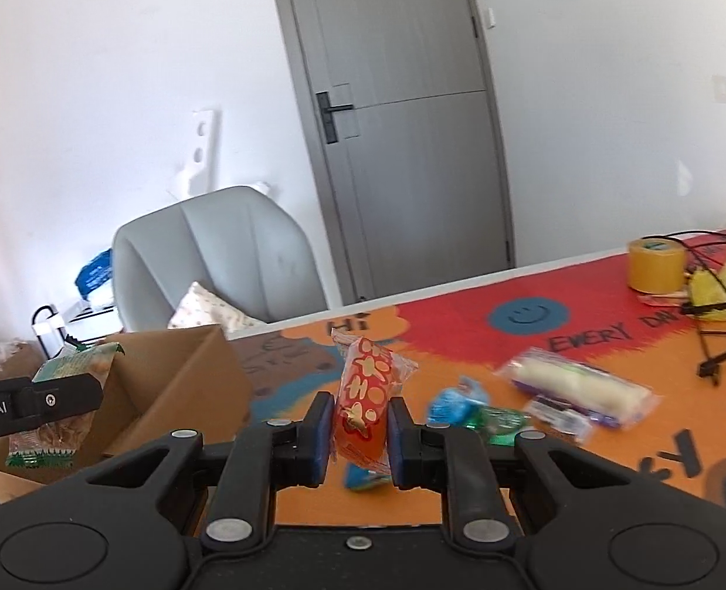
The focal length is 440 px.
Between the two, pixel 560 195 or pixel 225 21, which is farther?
pixel 225 21

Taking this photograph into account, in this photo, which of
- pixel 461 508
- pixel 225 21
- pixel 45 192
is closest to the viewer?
pixel 461 508

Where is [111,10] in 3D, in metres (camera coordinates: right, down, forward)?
(-1.202, -1.371, 1.516)

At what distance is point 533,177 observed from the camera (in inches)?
64.97

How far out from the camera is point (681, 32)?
61.2cm

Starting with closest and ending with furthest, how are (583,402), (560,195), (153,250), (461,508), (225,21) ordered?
(461,508) → (583,402) → (153,250) → (560,195) → (225,21)

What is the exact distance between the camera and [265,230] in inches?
39.85

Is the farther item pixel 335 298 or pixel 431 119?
pixel 335 298

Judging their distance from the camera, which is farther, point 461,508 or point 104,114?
point 104,114

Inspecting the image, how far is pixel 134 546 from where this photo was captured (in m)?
0.047

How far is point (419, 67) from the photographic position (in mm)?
1763

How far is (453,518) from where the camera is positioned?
6.0 cm

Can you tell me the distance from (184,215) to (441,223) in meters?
1.333

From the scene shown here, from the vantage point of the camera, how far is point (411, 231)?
6.712 ft

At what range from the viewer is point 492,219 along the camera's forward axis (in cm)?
204.8

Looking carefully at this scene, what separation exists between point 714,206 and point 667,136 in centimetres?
21.1

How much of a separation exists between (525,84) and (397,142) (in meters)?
0.643

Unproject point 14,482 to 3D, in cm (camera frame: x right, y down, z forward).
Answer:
(-22.8, 12.3, 19.9)

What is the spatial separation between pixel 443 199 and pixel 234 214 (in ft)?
4.036

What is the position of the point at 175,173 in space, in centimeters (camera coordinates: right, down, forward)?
(-86.9, -56.3, 184.8)

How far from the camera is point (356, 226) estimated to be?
201.1 centimetres

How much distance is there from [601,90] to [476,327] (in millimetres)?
969

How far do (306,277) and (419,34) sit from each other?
1.375 meters
